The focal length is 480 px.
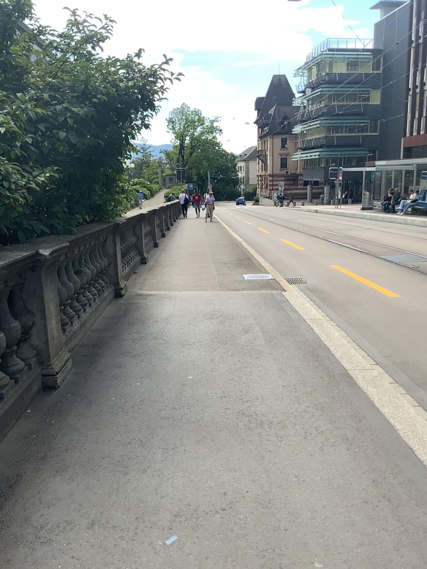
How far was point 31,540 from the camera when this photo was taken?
2000mm

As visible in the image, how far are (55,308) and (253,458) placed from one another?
187cm

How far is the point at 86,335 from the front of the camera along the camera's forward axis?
4750 mm

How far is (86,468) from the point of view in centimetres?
250

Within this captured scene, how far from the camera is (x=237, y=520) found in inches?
84.1

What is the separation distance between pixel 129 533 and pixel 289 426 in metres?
1.29

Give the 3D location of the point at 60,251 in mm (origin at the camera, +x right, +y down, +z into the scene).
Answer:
(-1156, -205, 3600)

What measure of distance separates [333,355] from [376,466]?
1.78m

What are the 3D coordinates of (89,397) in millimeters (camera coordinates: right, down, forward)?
(-874, 846, 3359)

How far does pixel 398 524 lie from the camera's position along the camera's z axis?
212 cm

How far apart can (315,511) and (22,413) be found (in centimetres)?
190

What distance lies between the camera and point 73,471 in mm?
2482

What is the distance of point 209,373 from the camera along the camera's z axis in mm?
3834

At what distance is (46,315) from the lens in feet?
11.3

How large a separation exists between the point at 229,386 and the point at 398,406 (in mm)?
1201

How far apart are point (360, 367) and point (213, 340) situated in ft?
4.51

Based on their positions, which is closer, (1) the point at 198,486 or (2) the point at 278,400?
(1) the point at 198,486

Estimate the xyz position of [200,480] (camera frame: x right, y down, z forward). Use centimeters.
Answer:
(-6, 103, 243)

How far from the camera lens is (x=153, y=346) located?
174 inches
